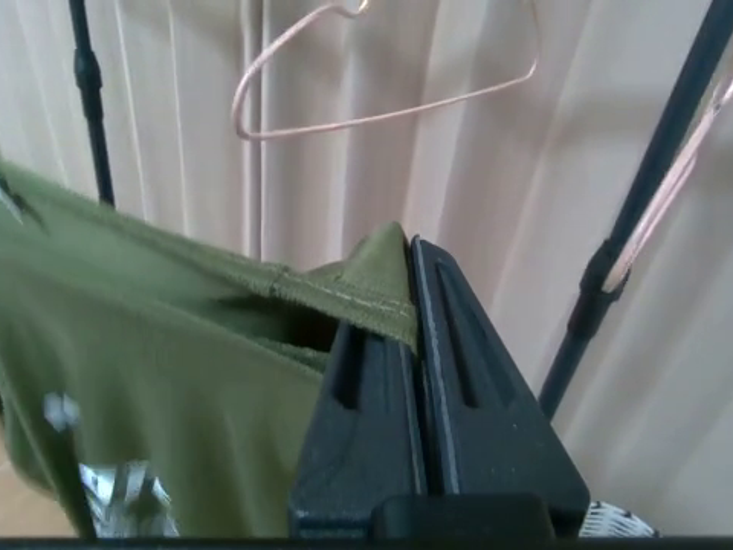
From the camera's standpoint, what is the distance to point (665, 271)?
660 mm

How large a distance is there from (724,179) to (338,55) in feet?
1.757

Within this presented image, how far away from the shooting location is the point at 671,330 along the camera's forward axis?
0.695 meters

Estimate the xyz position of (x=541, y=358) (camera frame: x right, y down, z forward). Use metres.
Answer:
(0.291, 0.139, 0.824)

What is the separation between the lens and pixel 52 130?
3.842ft

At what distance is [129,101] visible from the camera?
970 millimetres

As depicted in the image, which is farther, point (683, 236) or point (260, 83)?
point (260, 83)

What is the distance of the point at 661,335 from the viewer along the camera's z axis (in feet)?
2.310

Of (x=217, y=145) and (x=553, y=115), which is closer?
(x=553, y=115)

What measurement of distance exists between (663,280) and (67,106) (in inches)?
47.58

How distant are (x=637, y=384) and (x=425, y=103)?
53.2 cm

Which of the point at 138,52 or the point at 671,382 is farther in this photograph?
the point at 138,52

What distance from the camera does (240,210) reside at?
0.993m

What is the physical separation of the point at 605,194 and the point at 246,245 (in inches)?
26.79

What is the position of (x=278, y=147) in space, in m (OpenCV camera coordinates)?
(-0.152, -0.222, 0.872)

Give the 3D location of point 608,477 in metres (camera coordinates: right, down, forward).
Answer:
(0.430, 0.359, 0.872)

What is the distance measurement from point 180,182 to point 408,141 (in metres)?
0.544

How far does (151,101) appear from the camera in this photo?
96.1 centimetres

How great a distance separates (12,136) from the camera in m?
1.254

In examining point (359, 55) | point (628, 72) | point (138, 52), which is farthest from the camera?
point (138, 52)

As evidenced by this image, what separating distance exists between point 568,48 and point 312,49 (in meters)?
0.365

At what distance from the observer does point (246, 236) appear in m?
1.026

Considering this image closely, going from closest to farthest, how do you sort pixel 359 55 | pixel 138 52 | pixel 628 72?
pixel 628 72, pixel 359 55, pixel 138 52
